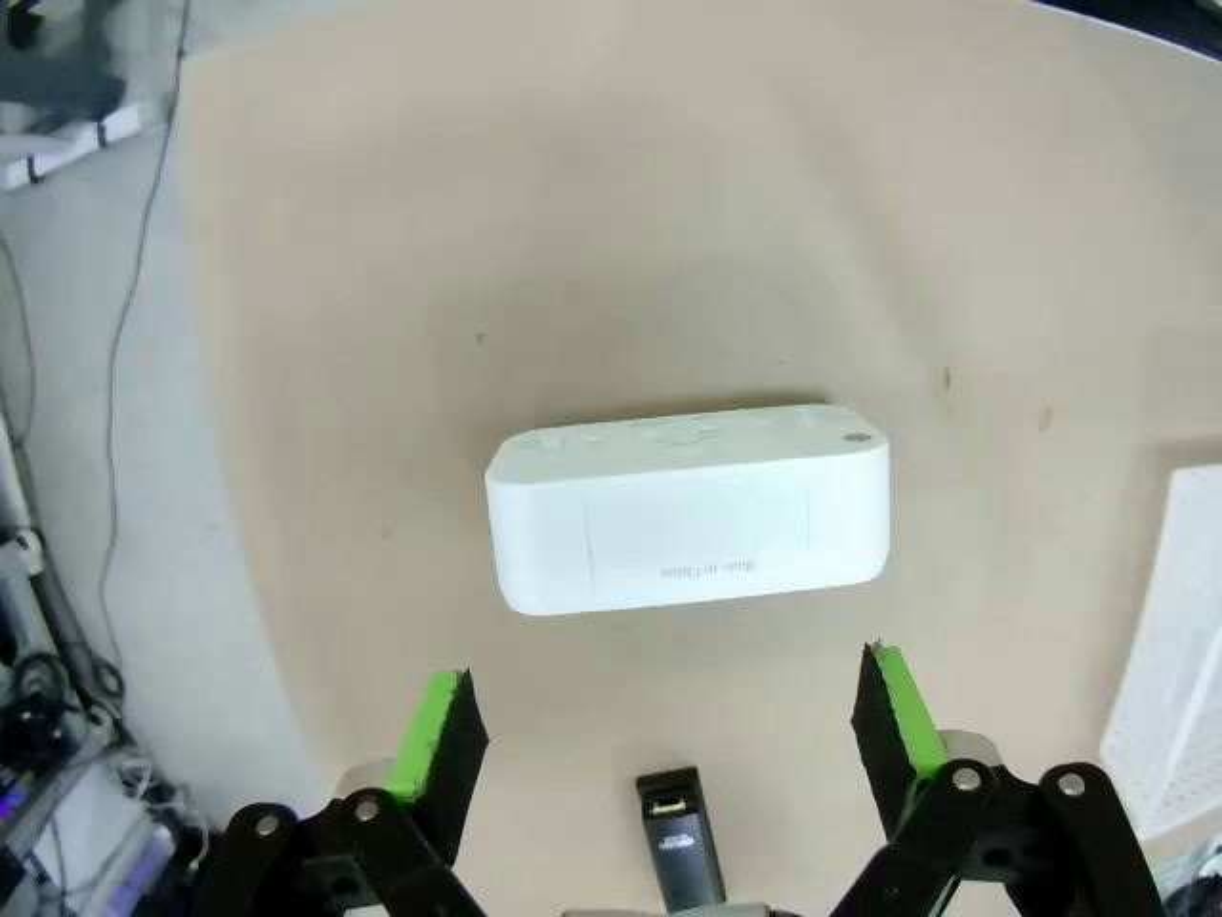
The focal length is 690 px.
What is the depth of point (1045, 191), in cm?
24.3
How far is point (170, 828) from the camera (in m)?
1.60
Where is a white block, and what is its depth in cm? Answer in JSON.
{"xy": [688, 505], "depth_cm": 21.2}
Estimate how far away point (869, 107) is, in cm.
23.6
